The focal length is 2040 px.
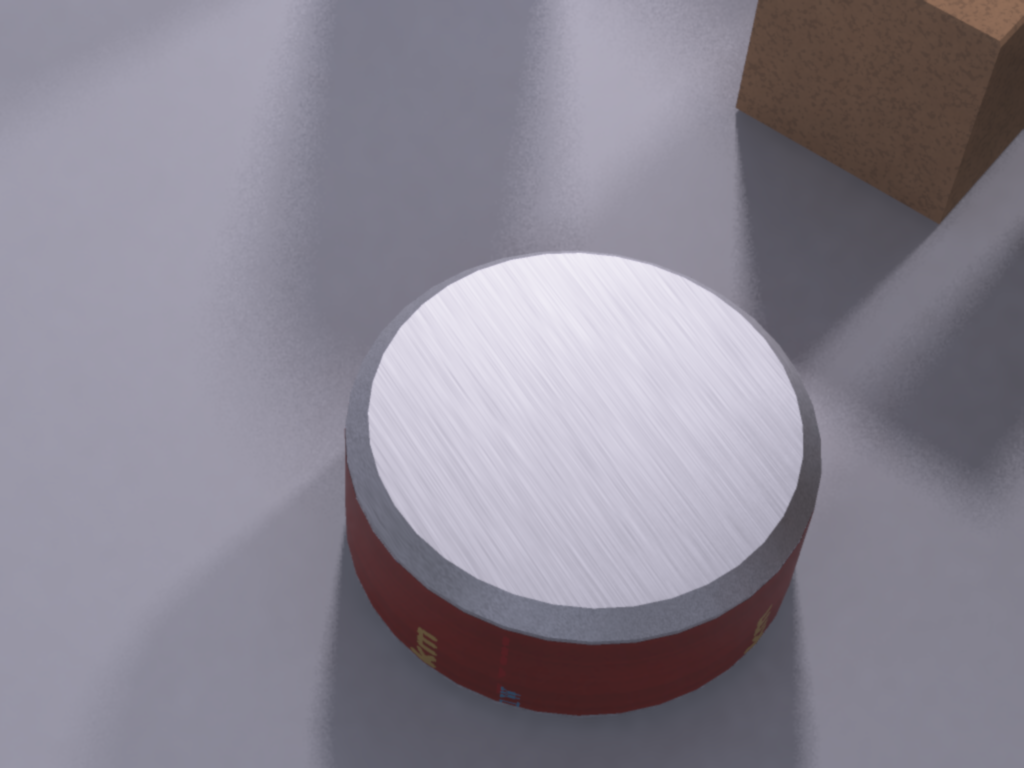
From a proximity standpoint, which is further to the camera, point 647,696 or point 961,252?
point 961,252

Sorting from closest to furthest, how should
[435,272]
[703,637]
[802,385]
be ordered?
[703,637]
[802,385]
[435,272]

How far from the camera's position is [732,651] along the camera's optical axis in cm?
35.9

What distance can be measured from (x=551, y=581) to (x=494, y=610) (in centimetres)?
1.1

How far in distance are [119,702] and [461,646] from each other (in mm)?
62

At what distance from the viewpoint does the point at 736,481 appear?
0.353 metres

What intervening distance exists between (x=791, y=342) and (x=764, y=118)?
0.061 m

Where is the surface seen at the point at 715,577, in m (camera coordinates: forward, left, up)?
(0.341, -0.034, -0.032)

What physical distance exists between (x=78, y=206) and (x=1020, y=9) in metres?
0.197

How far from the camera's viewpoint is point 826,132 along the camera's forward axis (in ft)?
1.452

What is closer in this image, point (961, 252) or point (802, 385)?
point (802, 385)

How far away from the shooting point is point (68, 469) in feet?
1.273

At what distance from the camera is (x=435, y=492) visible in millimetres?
348

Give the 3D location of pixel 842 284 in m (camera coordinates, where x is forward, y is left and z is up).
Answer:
(0.428, -0.069, 0.021)

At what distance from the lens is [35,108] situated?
1.456 feet

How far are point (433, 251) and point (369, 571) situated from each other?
0.090 metres

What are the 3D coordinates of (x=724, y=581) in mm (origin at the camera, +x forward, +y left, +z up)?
(342, -36, -33)

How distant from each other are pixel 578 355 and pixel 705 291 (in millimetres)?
29

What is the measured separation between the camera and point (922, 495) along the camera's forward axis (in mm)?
397

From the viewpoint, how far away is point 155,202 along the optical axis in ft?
1.410

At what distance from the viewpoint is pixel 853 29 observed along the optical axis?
0.418 meters

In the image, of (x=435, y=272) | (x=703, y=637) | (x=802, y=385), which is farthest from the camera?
(x=435, y=272)

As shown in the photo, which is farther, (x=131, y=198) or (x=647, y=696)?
(x=131, y=198)
